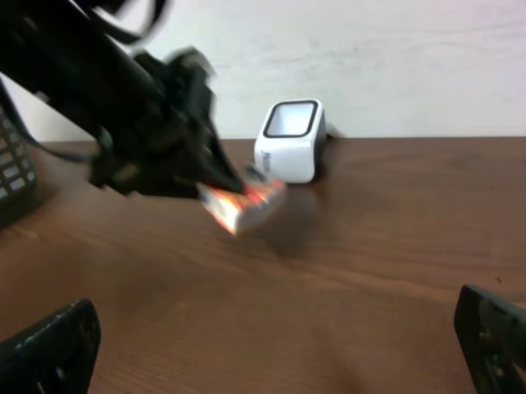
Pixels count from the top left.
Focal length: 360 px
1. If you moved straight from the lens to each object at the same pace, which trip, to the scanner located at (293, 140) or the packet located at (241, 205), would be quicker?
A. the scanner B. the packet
B.
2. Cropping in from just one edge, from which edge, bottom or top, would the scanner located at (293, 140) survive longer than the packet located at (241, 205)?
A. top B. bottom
B.
